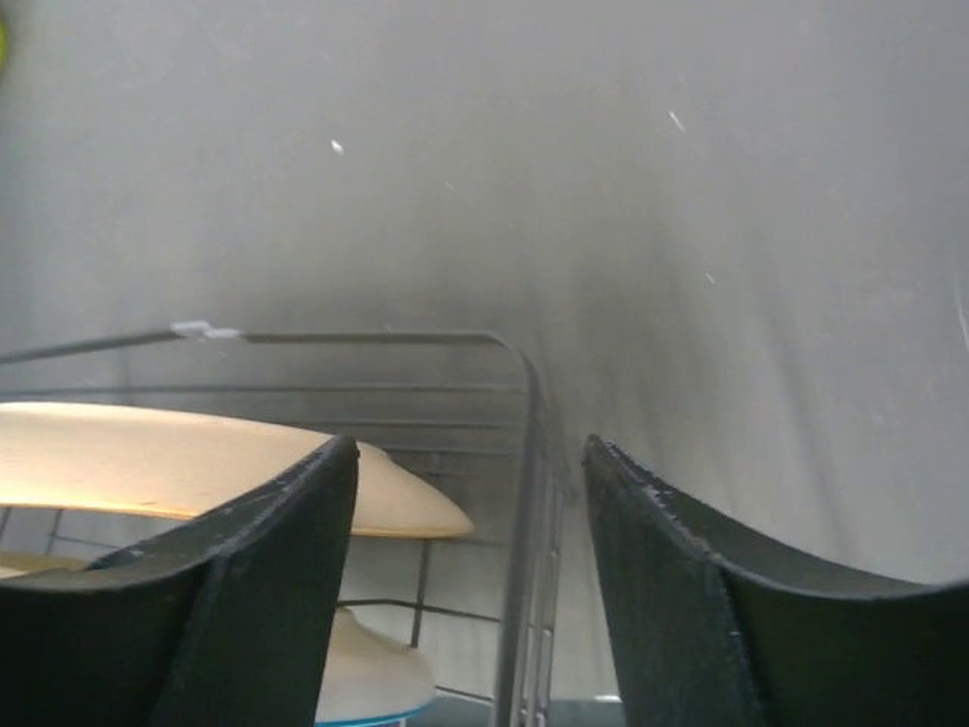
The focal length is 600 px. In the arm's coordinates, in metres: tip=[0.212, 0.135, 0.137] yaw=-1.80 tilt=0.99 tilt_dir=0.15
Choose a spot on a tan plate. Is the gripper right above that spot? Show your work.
Tan plate: at (58, 468)
Where the gripper would land: (614, 418)
Gap right in the image ≈ -0.084 m
Gap up in the image ≈ -0.004 m
Image right, in the arm's axes = (cos(yaw), sin(yaw)) = (cos(-1.80), sin(-1.80)) = (-0.227, -0.974)
Image up, in the arm's axes = (-sin(yaw), cos(yaw)) = (0.974, -0.227)
Move = gap right × image right + gap up × image up = -0.084 × (-0.227, -0.974) + (-0.004) × (0.974, -0.227) = (0.015, 0.083) m
Target = tip + move = (0.212, 0.135) + (0.015, 0.083) = (0.227, 0.218) m
Distance to move = √(0.015² + 0.083²) = 0.084 m
Lined up (within 0.02 m)? 0.084 ≥ 0.02, so no
